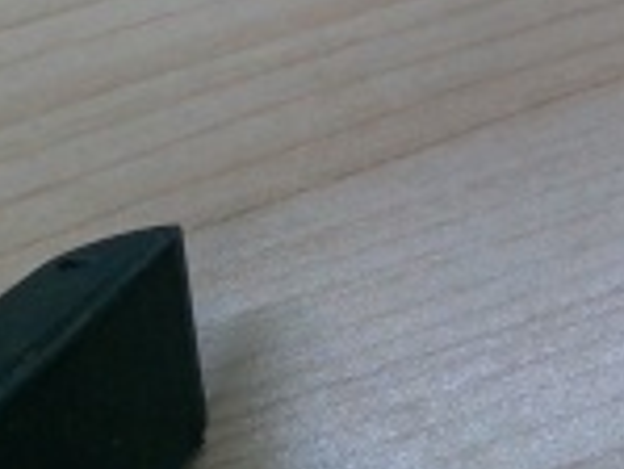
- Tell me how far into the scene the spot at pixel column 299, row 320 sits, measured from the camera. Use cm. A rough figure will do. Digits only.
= 14
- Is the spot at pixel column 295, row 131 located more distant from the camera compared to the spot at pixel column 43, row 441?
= yes
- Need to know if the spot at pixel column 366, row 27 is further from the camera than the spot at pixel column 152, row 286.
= yes
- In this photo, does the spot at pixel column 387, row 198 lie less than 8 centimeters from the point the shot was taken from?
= no
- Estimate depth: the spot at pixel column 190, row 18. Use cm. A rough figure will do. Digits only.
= 17
